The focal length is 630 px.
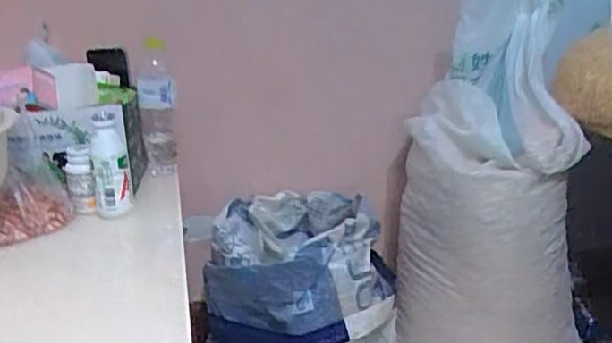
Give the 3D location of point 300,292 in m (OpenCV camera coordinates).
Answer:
(-0.009, 0.178, 0.924)

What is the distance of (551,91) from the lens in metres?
1.048

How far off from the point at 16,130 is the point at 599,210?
1.107 metres

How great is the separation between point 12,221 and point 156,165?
0.311 metres

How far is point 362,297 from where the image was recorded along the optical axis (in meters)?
0.951

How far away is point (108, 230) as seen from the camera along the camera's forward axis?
924mm

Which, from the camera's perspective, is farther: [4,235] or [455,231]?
[455,231]

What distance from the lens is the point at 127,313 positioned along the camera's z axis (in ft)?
2.894

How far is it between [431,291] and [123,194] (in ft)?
1.811

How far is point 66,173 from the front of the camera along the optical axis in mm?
946

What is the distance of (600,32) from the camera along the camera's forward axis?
1097 millimetres

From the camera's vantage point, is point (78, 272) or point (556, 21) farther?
point (556, 21)

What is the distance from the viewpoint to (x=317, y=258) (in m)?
0.914

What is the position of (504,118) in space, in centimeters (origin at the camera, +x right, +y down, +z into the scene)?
(31.2, -8.4, 98.7)

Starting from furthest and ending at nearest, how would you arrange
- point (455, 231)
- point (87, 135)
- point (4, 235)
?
point (455, 231)
point (87, 135)
point (4, 235)

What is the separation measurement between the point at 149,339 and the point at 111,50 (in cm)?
51.6

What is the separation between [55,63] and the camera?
106.7 centimetres

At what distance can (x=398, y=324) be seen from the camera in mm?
1139

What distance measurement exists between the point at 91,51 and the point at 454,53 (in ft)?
2.072

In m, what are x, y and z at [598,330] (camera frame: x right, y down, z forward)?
(0.592, 0.322, 1.272)

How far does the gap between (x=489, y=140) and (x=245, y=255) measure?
0.417 meters

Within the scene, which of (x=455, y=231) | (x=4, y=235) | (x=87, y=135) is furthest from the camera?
(x=455, y=231)

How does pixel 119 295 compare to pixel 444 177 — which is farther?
pixel 444 177
